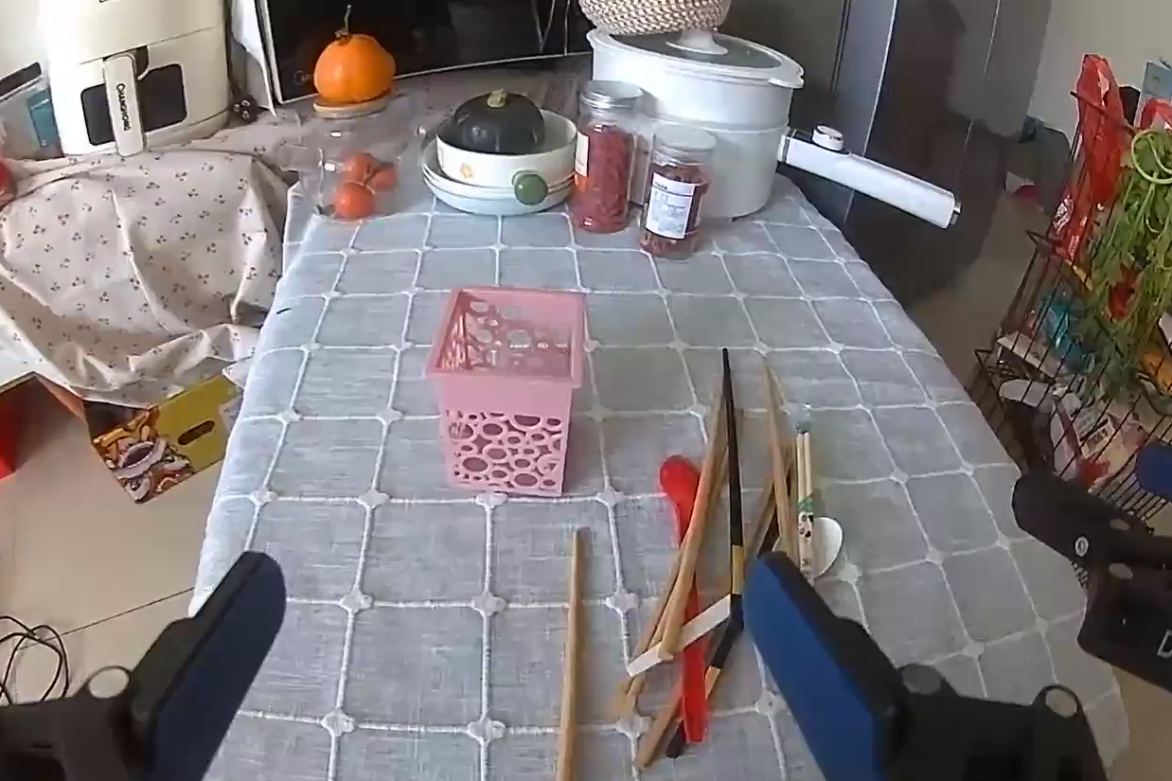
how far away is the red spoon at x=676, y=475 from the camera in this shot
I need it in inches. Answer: about 13.7in
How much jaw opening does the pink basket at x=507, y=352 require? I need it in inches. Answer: about 2.6in
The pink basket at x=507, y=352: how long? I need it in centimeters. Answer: about 11.6cm
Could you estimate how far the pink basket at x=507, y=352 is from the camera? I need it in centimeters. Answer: about 35.1cm
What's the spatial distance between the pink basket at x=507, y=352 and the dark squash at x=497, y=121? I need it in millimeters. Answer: about 311mm
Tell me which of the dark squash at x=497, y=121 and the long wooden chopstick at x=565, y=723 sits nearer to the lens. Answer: the long wooden chopstick
